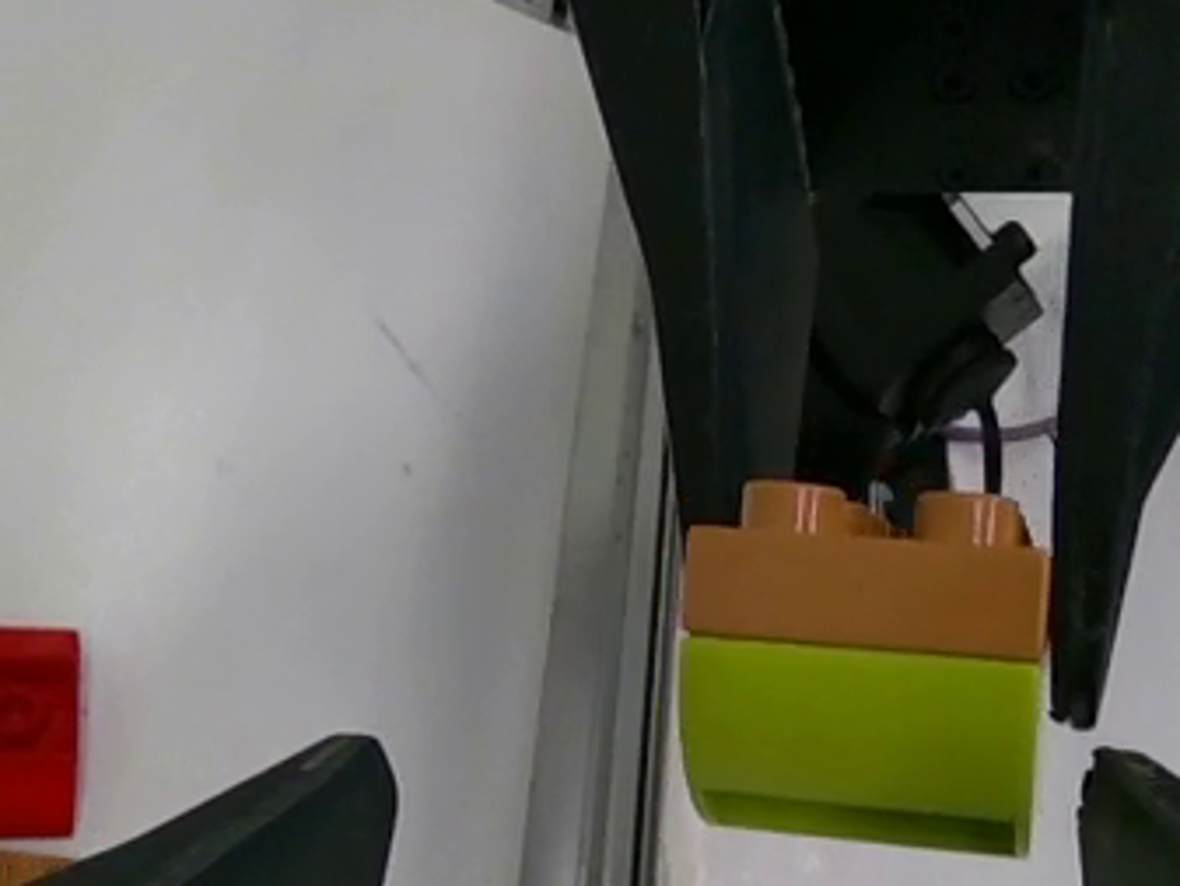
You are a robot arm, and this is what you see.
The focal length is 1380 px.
Does a tool sliding straight from the red lego at (15,681) to the yellow-green studded plastic brick at (856,744) move toward the image's left edge?
no
Which way, leftward or rightward in the camera's view, must the red lego at (15,681) be slid to knock into the yellow-green studded plastic brick at (856,744)?
rightward
Shooting from very close at one fixed distance, which of the yellow-green studded plastic brick at (856,744) or the red lego at (15,681) would need fewer photos stitched together to cover all of it?
the yellow-green studded plastic brick
Pulled directly away from the camera, would the red lego at (15,681) lead the way ahead of the yellow-green studded plastic brick at (856,744)?
yes
